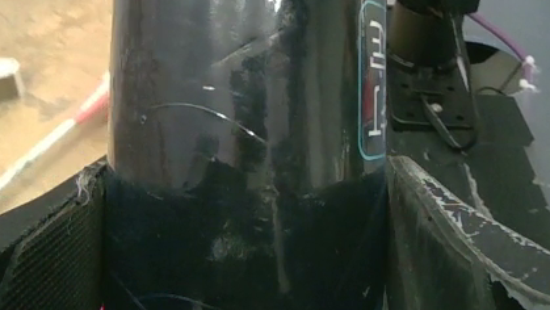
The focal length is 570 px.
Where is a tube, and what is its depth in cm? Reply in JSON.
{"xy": [247, 233], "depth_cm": 10.4}
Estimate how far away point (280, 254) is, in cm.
10.5
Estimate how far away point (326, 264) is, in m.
0.108
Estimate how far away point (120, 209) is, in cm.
11.4
